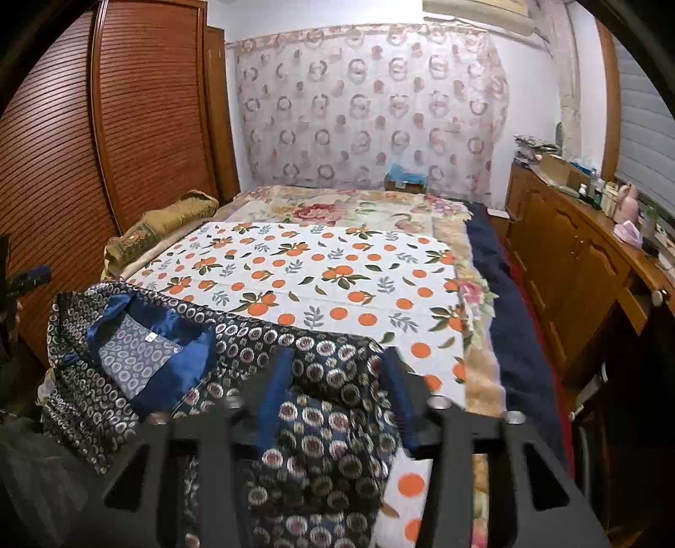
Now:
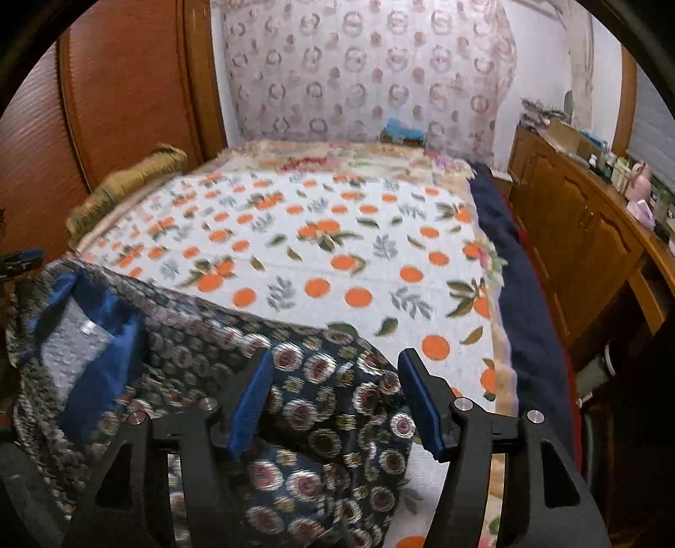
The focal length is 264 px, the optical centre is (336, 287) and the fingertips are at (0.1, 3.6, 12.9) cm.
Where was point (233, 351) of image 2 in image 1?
[287, 347]
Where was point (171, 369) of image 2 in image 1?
[236, 364]
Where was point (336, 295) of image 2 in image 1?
[352, 318]
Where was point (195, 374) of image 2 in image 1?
[257, 366]
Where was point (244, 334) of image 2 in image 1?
[295, 336]
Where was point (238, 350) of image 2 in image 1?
[292, 346]
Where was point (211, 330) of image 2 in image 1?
[270, 336]
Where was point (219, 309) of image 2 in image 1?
[274, 324]
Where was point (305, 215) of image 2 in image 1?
[326, 261]
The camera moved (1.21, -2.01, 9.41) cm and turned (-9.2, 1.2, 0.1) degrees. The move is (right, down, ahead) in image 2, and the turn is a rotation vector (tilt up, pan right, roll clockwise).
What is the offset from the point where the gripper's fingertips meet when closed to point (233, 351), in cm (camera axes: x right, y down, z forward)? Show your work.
Match in image 1: (287, 347)
Lens distortion: too large to triangulate
Depth ≈ 14.1 cm
Right of the camera ≈ -6.0 cm
Down from the camera ≈ 3.7 cm
From the fingertips = (right, down, depth) - fingertips = (-6.0, 3.7, 14.1) - (0.1, 3.6, 12.9) = (-6.1, 0.1, 1.2) cm
Would closing now pinch that exact spot? no
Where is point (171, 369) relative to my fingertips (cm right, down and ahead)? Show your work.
Match in image 1: (236, 364)
Lens distortion: too large to triangulate
Depth ≈ 14.7 cm
Right of the camera ≈ -11.2 cm
Down from the camera ≈ 5.6 cm
From the fingertips = (right, down, depth) - fingertips = (-11.2, 5.6, 14.7) - (0.1, 3.6, 12.9) = (-11.3, 2.0, 1.8) cm
Would closing now pinch that exact spot? no
